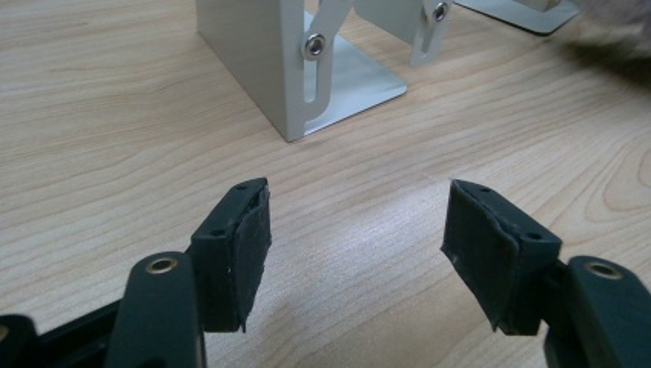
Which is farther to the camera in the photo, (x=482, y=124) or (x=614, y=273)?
(x=482, y=124)

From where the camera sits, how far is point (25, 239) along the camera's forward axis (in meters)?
0.129

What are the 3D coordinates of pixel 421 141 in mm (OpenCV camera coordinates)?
(50, -23, 176)

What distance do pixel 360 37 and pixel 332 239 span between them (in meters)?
0.172

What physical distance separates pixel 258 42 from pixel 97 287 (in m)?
0.122

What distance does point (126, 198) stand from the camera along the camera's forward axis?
14.4 cm

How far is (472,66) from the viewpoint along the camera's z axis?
22.6 cm

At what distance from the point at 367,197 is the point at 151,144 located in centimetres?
11.0

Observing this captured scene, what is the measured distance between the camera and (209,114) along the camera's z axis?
0.182m

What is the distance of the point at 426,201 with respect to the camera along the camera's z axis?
0.151m

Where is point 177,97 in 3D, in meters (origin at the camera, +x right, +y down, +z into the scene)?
(-0.085, -0.050, 0.190)

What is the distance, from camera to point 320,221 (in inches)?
5.56

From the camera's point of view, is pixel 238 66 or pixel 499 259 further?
pixel 238 66

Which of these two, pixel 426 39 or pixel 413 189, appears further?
pixel 426 39

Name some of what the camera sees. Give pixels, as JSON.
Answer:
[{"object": "white metal scissor rack", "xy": [307, 69]}]

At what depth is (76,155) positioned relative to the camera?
0.158 m

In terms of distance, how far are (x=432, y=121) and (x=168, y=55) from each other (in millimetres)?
173

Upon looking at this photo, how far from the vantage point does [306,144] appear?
17.0 centimetres
